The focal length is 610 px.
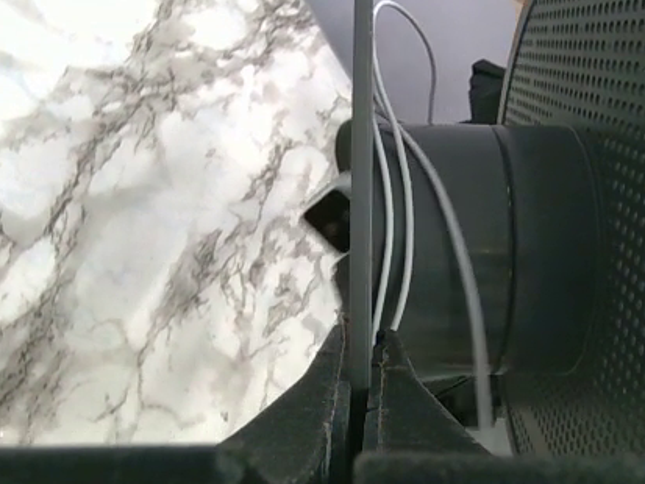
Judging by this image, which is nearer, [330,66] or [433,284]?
[433,284]

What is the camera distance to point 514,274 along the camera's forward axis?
0.154 meters

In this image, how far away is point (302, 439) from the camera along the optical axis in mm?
82

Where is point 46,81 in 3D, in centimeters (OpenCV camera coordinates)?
(-18.7, -10.9, 44.4)

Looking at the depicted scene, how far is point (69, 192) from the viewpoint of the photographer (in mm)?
440

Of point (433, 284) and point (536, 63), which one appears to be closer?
point (433, 284)

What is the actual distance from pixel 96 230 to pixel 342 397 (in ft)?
1.270

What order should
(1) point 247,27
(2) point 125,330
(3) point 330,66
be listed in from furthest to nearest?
(3) point 330,66 > (1) point 247,27 > (2) point 125,330

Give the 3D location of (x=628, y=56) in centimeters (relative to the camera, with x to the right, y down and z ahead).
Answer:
(7.1, -4.3, 13.6)

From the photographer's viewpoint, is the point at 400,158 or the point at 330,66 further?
the point at 330,66

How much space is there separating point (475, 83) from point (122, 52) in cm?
31.2

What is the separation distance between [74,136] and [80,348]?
0.148m

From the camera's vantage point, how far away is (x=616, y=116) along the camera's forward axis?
0.461 ft

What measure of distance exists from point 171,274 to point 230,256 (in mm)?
64

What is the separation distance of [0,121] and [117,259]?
4.52 inches

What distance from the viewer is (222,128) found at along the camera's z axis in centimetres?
56.3

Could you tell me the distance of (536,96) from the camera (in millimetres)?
201

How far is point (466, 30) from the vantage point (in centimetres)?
69.2

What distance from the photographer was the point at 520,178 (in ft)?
0.520

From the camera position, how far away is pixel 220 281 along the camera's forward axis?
526mm

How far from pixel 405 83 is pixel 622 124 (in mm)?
647

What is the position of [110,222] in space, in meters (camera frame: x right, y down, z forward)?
(-0.151, -0.014, 0.459)

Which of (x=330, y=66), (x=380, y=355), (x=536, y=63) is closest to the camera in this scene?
(x=380, y=355)
